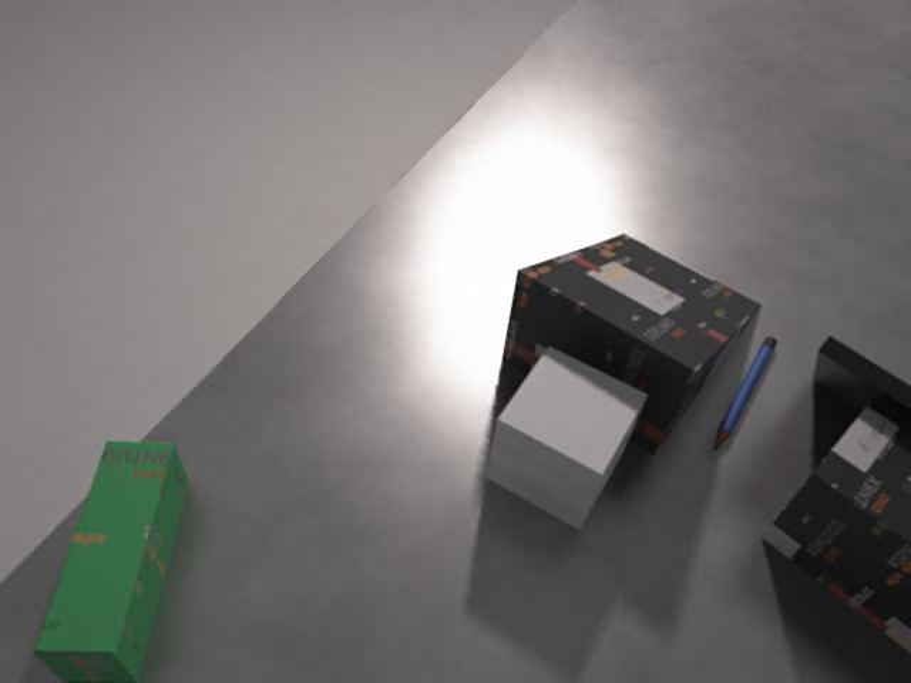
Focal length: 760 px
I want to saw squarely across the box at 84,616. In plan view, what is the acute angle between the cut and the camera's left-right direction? Around 4°
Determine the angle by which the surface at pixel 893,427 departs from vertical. Around 90°
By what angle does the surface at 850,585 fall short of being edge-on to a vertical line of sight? Around 0°
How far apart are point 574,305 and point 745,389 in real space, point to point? Around 125 mm
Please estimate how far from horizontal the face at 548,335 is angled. Around 90°
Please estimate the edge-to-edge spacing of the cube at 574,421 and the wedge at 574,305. Around 10 mm
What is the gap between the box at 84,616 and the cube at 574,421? Around 147 mm
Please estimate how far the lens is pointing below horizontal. Around 50°
